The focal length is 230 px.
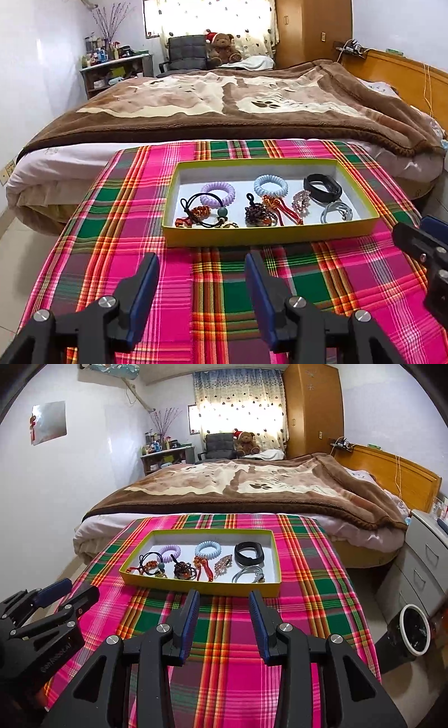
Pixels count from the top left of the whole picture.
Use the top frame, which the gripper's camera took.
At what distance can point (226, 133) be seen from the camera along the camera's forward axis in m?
0.610

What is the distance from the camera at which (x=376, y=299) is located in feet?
0.620

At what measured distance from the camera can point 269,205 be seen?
312 mm

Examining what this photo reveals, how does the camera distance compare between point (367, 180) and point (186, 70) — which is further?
point (186, 70)

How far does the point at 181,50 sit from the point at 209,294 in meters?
2.603

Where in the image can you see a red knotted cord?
[278,205]

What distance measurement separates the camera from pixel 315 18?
5.134 feet

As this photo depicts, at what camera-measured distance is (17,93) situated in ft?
3.346

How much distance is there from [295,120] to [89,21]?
9.052 feet

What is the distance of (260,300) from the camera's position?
0.274 feet

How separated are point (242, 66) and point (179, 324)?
239.6 cm

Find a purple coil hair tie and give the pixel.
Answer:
(217, 193)

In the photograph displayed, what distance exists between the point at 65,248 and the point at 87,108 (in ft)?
2.540

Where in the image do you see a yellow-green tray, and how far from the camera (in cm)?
(263, 235), 24.9 cm

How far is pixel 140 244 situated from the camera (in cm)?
26.0

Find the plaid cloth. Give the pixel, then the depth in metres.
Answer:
(223, 315), 0.190 metres

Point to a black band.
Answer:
(322, 187)

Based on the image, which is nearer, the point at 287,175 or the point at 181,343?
the point at 181,343

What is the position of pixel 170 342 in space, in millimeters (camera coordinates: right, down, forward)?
(-44, 142, 164)

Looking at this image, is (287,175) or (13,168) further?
(13,168)

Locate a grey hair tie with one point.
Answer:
(336,212)

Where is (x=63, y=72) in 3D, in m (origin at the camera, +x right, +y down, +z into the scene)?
(-1.459, -1.072, 1.594)

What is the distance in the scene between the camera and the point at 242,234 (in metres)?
0.247
